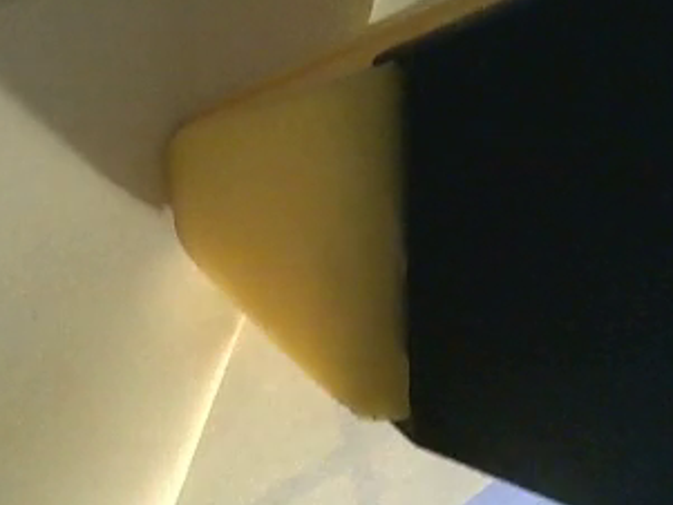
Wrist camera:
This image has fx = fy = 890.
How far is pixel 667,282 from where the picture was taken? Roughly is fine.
From the viewpoint of this photo, pixel 667,282 is 0.07m away.
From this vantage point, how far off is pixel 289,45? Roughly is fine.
The distance between the lens and pixel 289,45 is 0.11m.
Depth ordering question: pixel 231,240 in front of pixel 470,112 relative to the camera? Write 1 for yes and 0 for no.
0
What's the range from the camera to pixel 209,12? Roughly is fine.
The camera sees pixel 209,12 at a depth of 0.10m.
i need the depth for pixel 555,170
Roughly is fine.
The distance between the lens and pixel 555,170 is 0.07m.
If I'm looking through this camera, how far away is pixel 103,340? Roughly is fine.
From the viewpoint of this photo, pixel 103,340 is 0.10m away.
